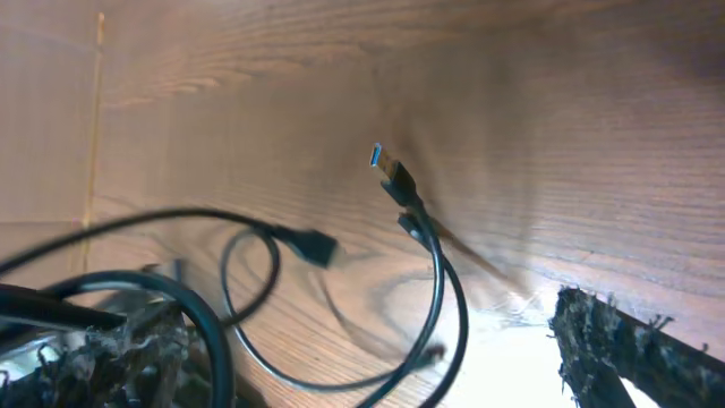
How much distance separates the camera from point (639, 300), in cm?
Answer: Close to 20.9 centimeters.
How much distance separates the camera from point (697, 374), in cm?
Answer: Close to 6.1 centimeters.
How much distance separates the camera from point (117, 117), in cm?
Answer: Close to 73.1 centimeters.
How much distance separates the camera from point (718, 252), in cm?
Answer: Close to 19.0 centimeters.
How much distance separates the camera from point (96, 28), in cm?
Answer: Close to 80.1 centimeters.
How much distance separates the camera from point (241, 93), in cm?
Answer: Close to 46.1 centimeters.
